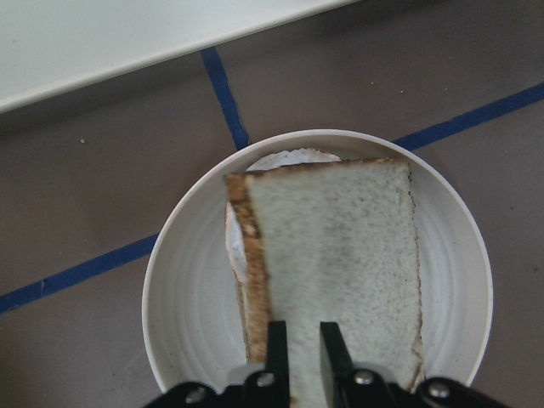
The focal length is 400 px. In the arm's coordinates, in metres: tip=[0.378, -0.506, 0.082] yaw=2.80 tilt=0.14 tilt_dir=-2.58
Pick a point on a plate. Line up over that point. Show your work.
Plate: pixel (193, 339)
Going straight down, the gripper lands at: (292, 321)
Offset right in the picture ~ -0.053 m
Offset up in the picture ~ -0.020 m
Picture right, in the arm's axes = (cos(yaw), sin(yaw)) = (cos(2.80), sin(2.80)) = (-0.942, 0.335)
Picture up, in the arm's axes = (-sin(yaw), cos(yaw)) = (-0.335, -0.942)
Move = offset right * picture right + offset up * picture up = -0.053 * (-0.942, 0.335) + (-0.020) * (-0.335, -0.942) = (0.057, 0.001) m
New position = tip + move = (0.378, -0.506) + (0.057, 0.001) = (0.435, -0.505) m
Distance to move = sqrt(0.057**2 + 0.001**2) = 0.057 m
Already lined up (within 0.02 m)? 0.057 >= 0.02, so no
